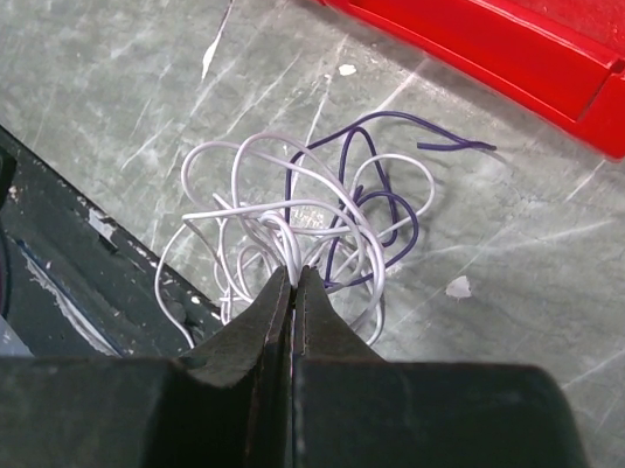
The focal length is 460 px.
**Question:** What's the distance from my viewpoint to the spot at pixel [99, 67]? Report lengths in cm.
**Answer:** 30.1 cm

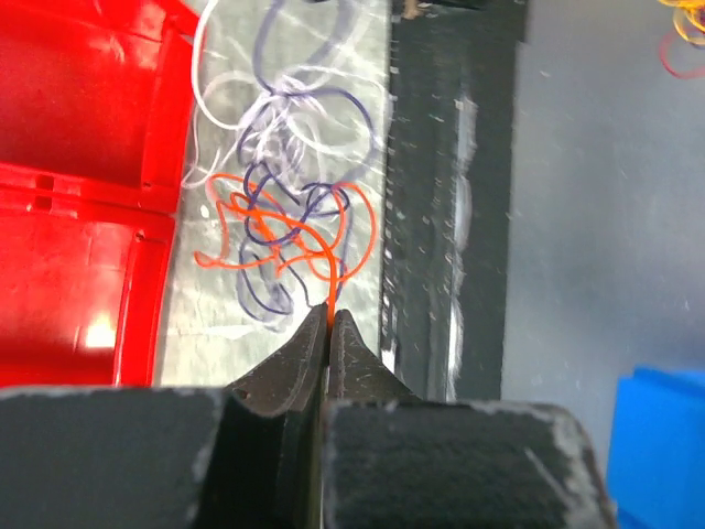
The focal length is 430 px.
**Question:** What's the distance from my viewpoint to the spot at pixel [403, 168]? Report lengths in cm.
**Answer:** 34.4 cm

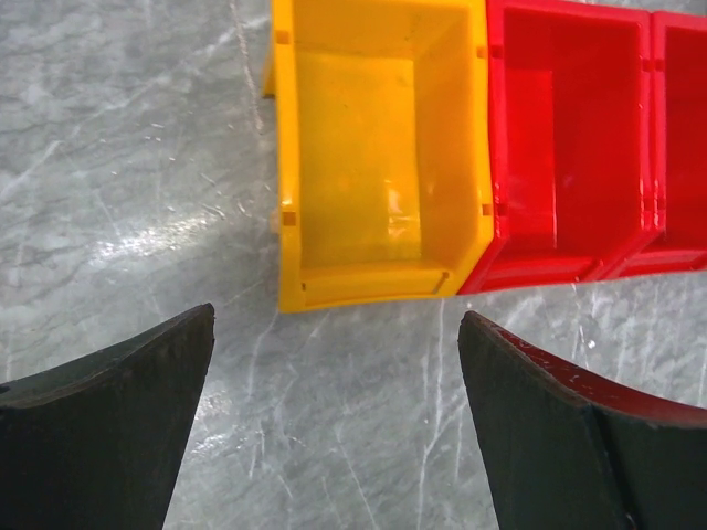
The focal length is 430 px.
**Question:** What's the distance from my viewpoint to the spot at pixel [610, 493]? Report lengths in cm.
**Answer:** 6.3 cm

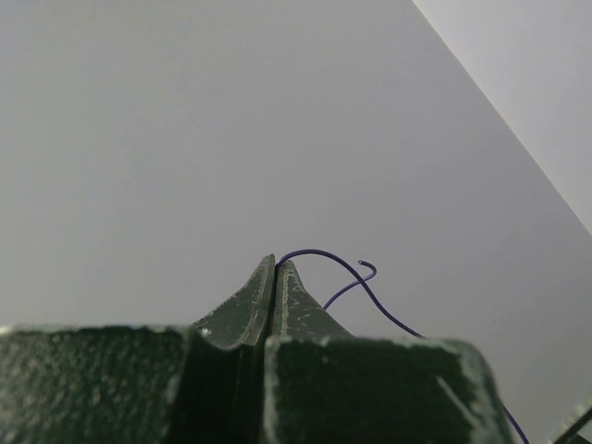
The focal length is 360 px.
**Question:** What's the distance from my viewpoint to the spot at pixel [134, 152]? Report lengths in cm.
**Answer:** 56.0 cm

